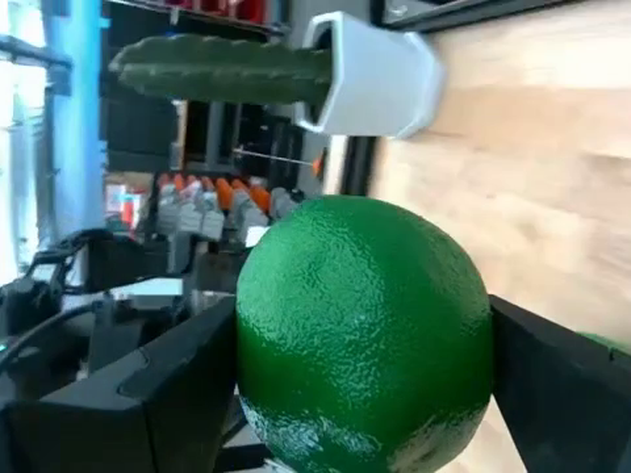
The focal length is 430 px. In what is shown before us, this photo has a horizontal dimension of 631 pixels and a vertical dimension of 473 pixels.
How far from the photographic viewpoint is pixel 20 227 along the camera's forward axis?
430.3 cm

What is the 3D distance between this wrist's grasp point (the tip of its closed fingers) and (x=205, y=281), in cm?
23.4

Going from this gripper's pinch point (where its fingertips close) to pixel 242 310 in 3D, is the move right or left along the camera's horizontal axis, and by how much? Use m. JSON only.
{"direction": "left", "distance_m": 0.026}

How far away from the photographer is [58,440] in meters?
0.042

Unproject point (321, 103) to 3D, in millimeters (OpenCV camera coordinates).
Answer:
(7, -160, 511)

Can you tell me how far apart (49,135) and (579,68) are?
16.997 ft

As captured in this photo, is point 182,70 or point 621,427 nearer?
point 621,427

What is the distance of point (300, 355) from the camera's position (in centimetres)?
8.0

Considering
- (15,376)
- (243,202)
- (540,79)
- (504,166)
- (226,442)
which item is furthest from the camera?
(243,202)

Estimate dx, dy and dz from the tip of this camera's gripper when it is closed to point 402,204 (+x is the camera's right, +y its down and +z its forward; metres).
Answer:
(0.107, -0.062, 0.461)

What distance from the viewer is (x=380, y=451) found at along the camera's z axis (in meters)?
0.078

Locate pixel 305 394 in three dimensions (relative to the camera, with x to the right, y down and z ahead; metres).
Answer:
(-0.002, 0.030, 0.079)

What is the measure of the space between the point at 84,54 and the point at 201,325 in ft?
16.305

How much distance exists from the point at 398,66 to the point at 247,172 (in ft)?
12.149

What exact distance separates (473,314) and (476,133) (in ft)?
1.312

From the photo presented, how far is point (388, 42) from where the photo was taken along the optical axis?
1.530 feet

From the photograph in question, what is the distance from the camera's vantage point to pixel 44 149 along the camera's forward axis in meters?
4.431

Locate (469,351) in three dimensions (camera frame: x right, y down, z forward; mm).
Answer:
(30, 22, 83)

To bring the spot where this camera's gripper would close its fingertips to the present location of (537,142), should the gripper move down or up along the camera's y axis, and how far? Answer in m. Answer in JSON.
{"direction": "up", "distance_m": 0.101}

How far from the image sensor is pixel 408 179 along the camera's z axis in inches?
22.09

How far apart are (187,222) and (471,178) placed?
2.465 metres

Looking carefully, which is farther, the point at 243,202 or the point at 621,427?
the point at 243,202

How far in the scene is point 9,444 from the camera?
3.6 centimetres

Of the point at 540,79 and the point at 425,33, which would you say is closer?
the point at 540,79

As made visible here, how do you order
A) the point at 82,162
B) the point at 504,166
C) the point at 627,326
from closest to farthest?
the point at 627,326 → the point at 504,166 → the point at 82,162

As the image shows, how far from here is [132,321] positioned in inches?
11.45

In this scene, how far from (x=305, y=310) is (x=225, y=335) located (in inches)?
0.79
